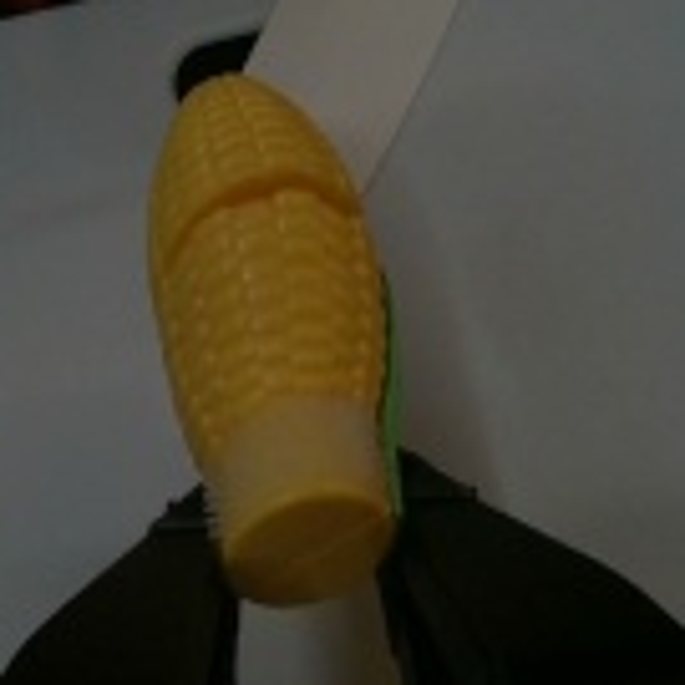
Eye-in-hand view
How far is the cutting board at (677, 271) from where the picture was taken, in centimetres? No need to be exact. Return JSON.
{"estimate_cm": 23}
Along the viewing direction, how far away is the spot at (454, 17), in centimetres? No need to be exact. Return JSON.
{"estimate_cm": 26}
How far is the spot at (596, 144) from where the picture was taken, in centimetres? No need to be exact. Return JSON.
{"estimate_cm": 24}
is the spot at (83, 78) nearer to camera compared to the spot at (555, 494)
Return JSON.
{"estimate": false}
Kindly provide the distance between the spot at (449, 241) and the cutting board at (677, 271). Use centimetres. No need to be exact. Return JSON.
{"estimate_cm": 6}
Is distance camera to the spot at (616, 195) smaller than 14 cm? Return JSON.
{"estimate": false}
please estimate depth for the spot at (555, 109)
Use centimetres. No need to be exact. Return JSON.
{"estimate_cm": 25}
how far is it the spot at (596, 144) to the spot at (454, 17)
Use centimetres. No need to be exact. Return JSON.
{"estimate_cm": 5}
